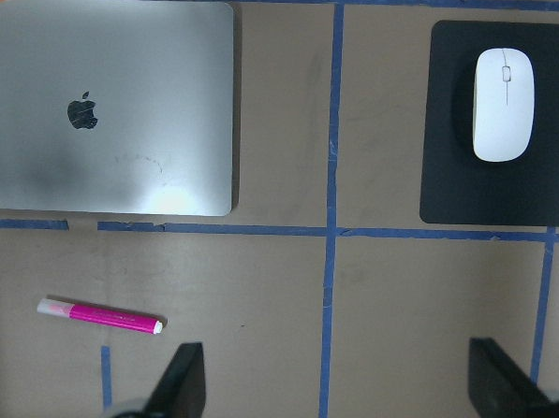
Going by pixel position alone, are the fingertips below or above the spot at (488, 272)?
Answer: Below.
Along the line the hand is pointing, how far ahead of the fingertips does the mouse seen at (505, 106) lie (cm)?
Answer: 27.5 cm.
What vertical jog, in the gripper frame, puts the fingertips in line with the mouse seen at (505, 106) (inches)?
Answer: Up 4.6 in.
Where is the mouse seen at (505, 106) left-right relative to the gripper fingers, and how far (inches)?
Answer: Right 7.2 in.
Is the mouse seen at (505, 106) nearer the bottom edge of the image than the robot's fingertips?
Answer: No.
